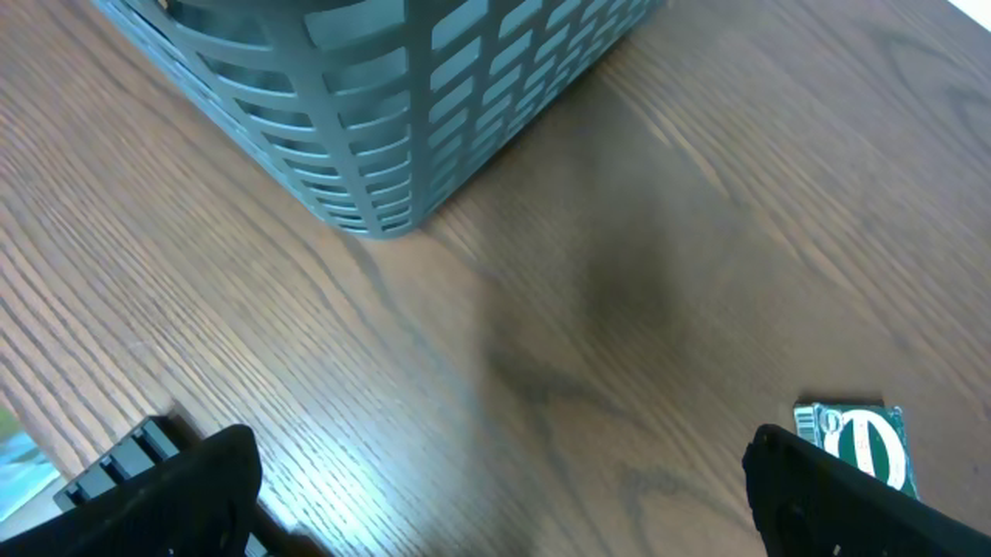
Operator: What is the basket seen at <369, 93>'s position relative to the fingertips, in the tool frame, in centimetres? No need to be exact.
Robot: left by 4 / up by 6 / forward by 10
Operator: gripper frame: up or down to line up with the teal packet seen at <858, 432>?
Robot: down
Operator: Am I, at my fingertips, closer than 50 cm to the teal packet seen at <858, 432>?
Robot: Yes.
